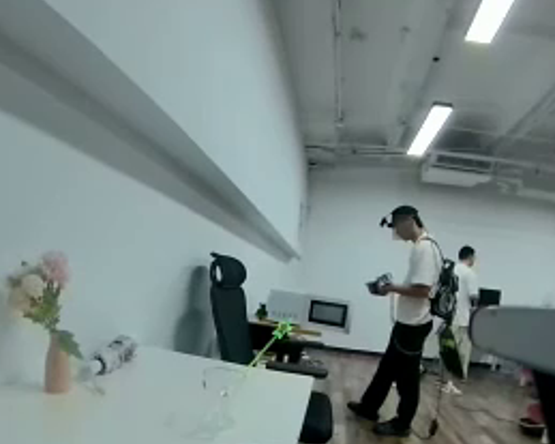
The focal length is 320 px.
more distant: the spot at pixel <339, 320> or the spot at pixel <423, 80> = the spot at pixel <423, 80>
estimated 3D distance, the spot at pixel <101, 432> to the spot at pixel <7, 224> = 0.47 m
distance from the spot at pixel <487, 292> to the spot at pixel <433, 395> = 1.70 m
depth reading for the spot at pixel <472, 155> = 4.47 m
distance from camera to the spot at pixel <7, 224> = 0.54 m
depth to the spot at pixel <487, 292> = 3.98 m
